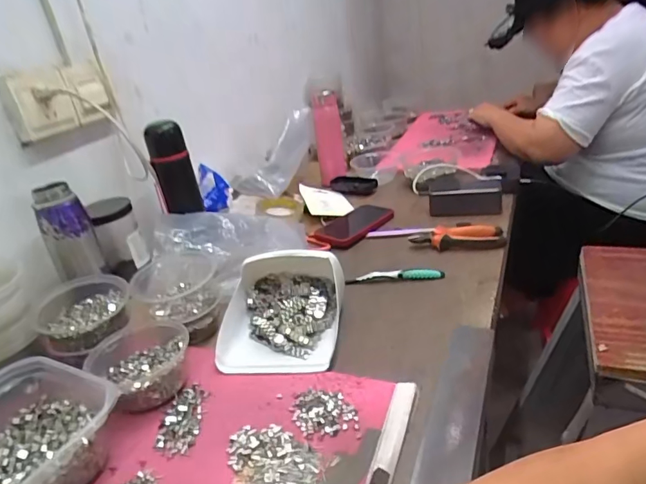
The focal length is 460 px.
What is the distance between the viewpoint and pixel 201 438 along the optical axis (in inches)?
18.75

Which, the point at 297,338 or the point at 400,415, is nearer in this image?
the point at 400,415

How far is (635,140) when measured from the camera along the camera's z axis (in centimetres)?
99.5

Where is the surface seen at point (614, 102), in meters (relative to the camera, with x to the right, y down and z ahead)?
(0.614, -0.295, 0.976)

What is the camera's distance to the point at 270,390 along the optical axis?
1.713 ft

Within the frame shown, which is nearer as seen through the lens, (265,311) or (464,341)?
(464,341)

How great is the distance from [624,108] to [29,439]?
1170 mm

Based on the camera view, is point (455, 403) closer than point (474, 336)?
Yes

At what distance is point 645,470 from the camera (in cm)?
30.5

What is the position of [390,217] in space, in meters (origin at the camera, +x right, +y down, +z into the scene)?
(0.131, -0.047, 0.894)

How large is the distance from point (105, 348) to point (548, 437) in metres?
0.893

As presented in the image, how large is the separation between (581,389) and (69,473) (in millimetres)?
901

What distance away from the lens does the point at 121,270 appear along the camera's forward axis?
0.819 metres

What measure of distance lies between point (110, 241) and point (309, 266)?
36.2 cm

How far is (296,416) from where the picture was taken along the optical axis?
1.581ft

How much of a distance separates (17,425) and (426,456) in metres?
0.427

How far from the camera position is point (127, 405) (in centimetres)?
50.8

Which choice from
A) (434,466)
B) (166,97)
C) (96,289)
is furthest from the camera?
(166,97)

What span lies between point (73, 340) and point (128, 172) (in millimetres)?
342

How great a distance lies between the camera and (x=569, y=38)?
1.085 metres

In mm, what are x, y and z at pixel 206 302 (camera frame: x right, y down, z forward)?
(-161, 84, 641)

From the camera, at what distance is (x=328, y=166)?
1293mm

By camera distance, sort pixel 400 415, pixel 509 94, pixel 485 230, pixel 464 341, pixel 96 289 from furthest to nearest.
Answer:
pixel 509 94, pixel 485 230, pixel 96 289, pixel 464 341, pixel 400 415
